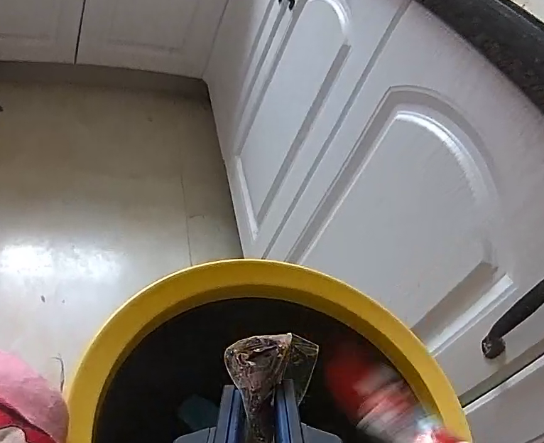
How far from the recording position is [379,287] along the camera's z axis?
0.47 meters

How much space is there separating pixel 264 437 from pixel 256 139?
0.82 meters

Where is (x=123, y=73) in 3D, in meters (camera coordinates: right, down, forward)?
(-0.464, -0.488, 1.295)

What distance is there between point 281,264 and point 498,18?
0.27 metres

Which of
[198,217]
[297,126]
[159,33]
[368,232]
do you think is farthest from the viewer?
[159,33]

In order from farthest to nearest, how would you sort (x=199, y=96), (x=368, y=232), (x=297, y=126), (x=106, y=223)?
1. (x=199, y=96)
2. (x=106, y=223)
3. (x=297, y=126)
4. (x=368, y=232)

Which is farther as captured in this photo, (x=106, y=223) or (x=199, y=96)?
(x=199, y=96)

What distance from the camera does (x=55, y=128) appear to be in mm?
1123

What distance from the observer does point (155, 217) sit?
101.9cm

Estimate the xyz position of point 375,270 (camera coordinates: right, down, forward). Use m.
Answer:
(0.116, 0.053, 0.481)

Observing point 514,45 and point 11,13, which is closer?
point 514,45

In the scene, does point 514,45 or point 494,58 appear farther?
point 494,58

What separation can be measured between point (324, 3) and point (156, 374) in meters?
0.63

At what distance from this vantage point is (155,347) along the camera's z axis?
0.27m

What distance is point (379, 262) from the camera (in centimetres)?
47.7

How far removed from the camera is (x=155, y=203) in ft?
3.46

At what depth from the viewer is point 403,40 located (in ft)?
1.53

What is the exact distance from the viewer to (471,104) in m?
0.37

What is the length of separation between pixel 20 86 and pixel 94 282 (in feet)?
2.69

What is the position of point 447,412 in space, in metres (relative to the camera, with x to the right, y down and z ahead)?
(0.129, 0.133, 0.276)

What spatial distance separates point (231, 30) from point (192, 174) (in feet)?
1.40

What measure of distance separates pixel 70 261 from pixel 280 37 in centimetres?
63.0

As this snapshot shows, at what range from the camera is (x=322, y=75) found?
0.65 m
